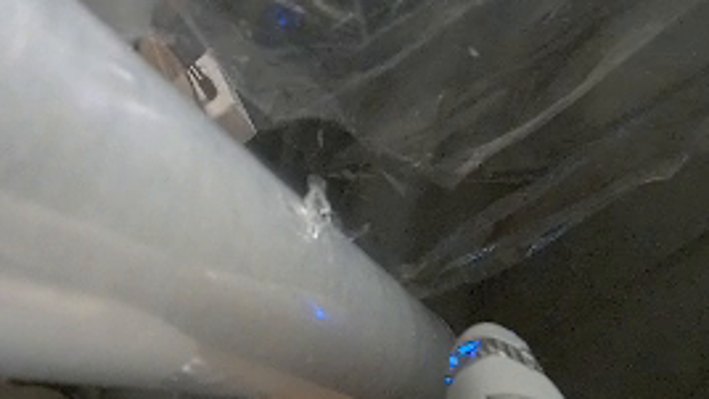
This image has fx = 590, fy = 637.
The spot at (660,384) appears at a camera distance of 22.2 in.
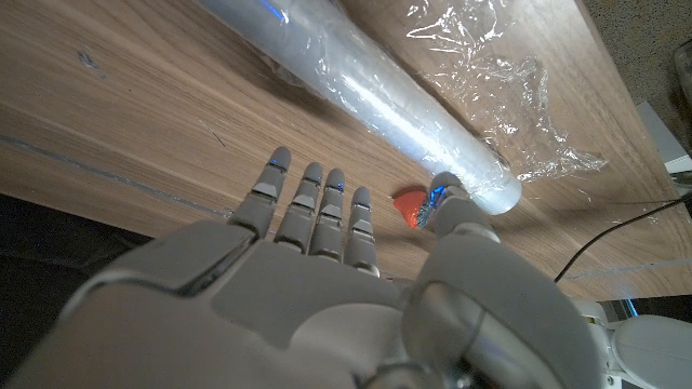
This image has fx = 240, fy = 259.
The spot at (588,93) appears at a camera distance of 7.5 in.
